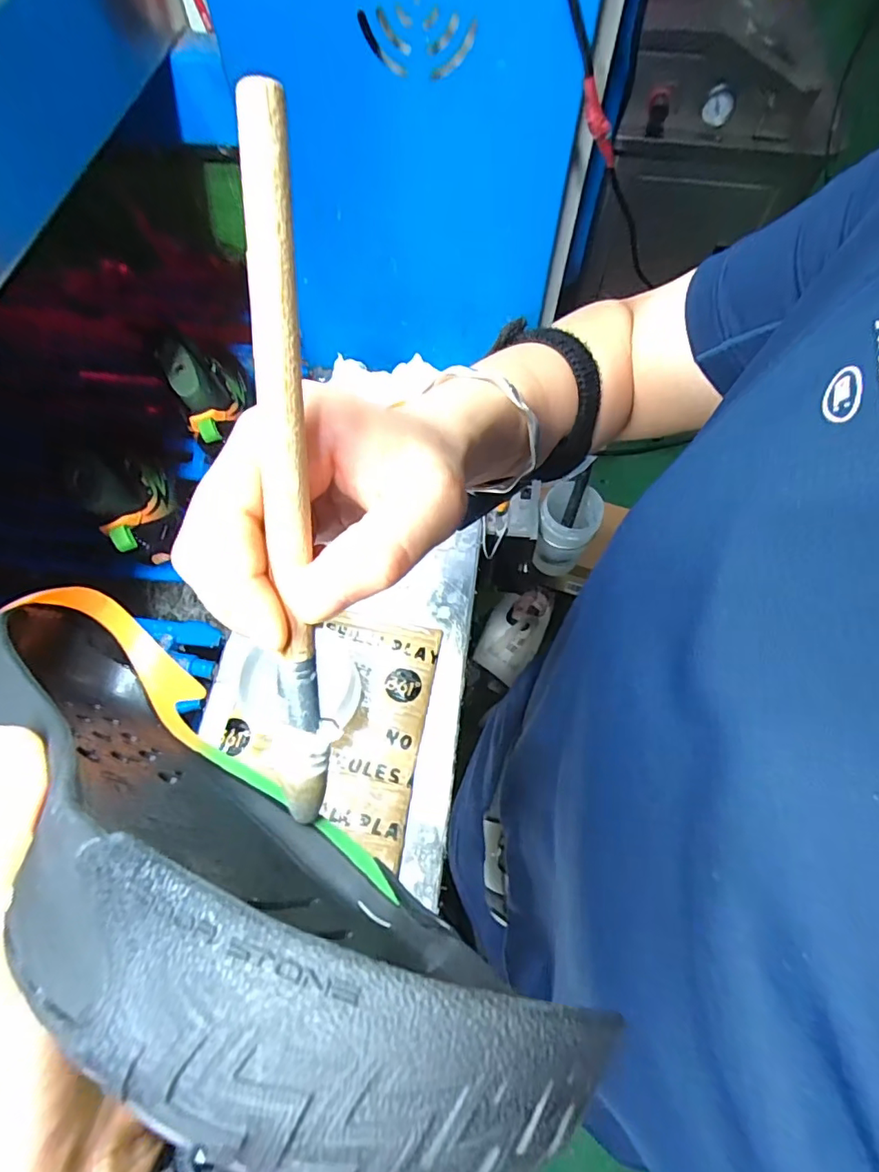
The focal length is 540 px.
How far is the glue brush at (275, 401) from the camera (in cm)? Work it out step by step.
Edges: (261, 75), (304, 822)
Physical size across the line of sight ≈ 19.7 cm
Apparent size = √((304 - 261)² + (822 - 75)²) = 748 px
Distance from the camera = focal length × physical size / apparent size = 540 × 19.7 / 748 = 14.2 cm
